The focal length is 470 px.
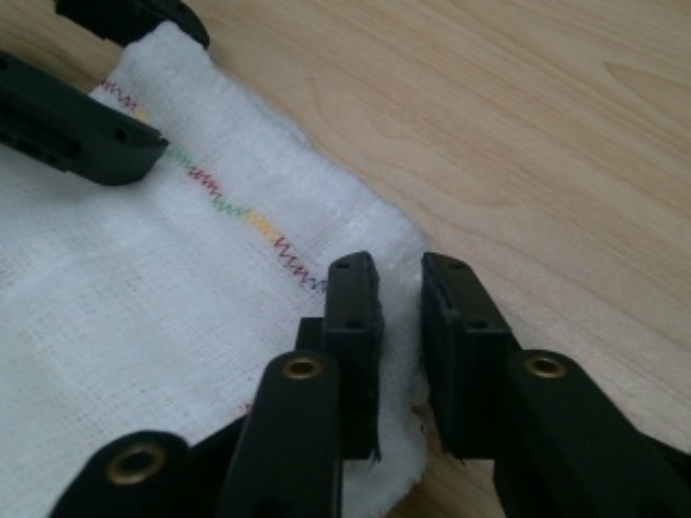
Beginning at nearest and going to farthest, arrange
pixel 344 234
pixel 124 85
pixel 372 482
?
pixel 372 482
pixel 344 234
pixel 124 85

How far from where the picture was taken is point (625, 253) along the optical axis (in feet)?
0.382

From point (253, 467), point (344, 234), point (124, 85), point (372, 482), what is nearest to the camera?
point (253, 467)

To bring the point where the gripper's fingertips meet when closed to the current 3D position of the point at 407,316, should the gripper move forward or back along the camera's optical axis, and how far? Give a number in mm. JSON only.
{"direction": "back", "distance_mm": 21}

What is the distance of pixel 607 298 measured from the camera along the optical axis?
11.2cm

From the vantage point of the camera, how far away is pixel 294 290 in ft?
0.313

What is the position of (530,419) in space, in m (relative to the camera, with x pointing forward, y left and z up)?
(0.058, -0.023, -0.020)

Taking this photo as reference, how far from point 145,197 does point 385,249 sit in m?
0.059

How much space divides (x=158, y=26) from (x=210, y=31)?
5.1 centimetres

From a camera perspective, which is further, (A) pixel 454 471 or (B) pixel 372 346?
(A) pixel 454 471

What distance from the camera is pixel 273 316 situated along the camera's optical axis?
0.093m

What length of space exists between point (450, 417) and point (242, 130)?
87mm

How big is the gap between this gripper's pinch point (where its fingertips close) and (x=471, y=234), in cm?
2.8

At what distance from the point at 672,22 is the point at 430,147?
3.71 inches

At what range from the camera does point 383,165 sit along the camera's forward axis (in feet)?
0.447

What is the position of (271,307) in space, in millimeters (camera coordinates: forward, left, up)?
(94, 15, -10)

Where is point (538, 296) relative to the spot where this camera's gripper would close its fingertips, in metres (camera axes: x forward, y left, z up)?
(0.002, -0.036, -0.003)

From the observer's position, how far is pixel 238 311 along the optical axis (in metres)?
0.094

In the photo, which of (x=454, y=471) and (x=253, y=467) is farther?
(x=454, y=471)

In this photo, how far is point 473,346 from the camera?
0.227 ft

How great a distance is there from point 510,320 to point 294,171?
0.207 feet

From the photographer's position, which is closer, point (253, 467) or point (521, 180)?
point (253, 467)

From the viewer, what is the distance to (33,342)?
0.299ft

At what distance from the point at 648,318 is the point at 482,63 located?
92 mm

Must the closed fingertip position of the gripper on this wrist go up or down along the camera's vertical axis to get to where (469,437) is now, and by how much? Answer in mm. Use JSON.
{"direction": "down", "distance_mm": 21}

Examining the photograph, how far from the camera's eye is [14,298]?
3.75 inches

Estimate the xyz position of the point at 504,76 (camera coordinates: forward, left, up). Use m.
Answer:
(0.147, -0.050, 0.058)
